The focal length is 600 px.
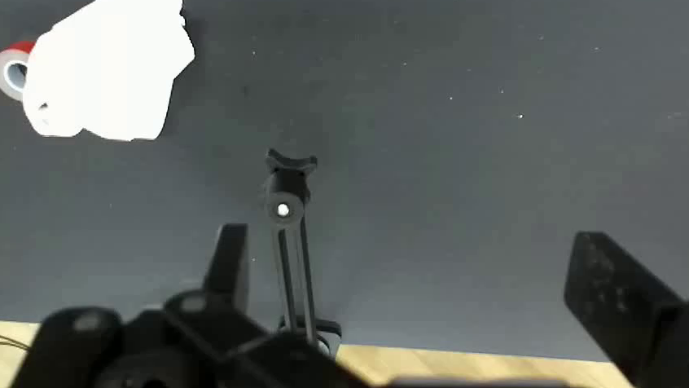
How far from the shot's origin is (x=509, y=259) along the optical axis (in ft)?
2.223

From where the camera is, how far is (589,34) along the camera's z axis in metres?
0.537

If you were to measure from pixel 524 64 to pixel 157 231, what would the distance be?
0.420 m

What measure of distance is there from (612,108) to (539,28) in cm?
11.1

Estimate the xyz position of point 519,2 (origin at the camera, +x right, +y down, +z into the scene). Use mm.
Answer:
(148, -164, 521)

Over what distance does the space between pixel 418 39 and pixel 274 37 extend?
13.0 centimetres

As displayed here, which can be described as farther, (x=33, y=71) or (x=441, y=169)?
(x=441, y=169)

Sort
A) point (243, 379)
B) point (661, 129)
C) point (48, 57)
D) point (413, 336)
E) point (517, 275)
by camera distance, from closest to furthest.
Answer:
point (243, 379), point (48, 57), point (661, 129), point (517, 275), point (413, 336)

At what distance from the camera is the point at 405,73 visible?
0.557 m

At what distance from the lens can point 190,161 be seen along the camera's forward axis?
610 millimetres

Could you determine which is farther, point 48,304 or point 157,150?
point 48,304

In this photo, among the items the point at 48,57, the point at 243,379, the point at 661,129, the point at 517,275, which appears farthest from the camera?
the point at 517,275

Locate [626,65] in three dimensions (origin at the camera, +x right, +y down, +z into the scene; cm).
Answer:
(25.1, -11.5, 55.3)

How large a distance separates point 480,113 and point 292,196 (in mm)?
283

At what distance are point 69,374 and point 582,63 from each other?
21.46 inches

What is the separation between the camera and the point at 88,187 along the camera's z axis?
62.8cm

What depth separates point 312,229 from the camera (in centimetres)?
65.8

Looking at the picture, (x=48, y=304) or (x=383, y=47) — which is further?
(x=48, y=304)

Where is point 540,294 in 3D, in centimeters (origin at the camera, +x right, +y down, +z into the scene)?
(22.3, 11.5, 70.6)

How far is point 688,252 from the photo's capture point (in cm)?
67.1

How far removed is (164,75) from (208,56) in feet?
0.143

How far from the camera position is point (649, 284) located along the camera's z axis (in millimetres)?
134

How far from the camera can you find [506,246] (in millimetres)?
669
